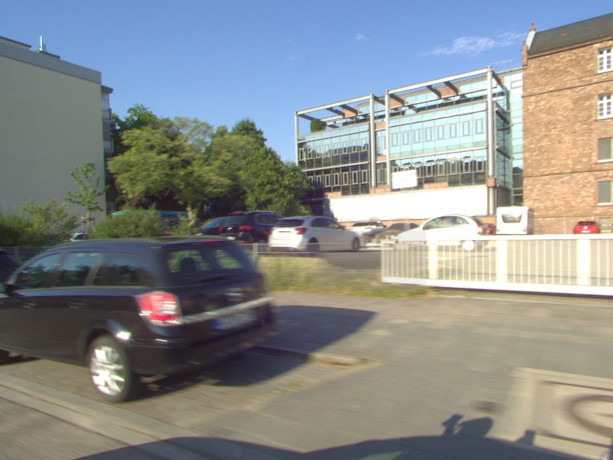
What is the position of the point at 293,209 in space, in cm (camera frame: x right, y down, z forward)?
(-146, -235, 4887)

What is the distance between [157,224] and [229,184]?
623cm

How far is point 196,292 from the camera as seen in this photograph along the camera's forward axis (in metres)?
3.85

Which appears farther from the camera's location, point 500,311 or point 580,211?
point 580,211

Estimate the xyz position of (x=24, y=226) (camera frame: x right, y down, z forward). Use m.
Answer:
(-14.47, -0.16, 22.76)

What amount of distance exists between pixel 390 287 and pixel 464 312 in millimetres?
1957

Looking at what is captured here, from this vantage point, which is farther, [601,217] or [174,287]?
[601,217]

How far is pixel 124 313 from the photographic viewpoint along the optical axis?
12.7 feet

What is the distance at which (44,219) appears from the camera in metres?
21.6

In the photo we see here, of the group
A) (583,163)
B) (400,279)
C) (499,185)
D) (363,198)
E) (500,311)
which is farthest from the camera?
(363,198)

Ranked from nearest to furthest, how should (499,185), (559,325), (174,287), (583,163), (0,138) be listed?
(174,287) < (559,325) < (0,138) < (583,163) < (499,185)

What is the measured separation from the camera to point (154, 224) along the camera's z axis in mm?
16949

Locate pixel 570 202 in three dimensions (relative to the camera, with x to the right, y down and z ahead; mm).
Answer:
(24996, -2533, 36942)

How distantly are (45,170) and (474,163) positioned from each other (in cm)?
3971

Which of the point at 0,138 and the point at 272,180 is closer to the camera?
the point at 0,138

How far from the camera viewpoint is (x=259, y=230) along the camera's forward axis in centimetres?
1585

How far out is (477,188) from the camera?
41932mm

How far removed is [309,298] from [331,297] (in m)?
0.49

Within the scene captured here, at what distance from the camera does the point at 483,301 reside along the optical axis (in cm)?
727

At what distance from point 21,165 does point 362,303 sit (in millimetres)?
36438

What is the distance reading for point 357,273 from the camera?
1058 cm

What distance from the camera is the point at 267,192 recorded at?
46835 millimetres

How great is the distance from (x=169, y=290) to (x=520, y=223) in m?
32.0
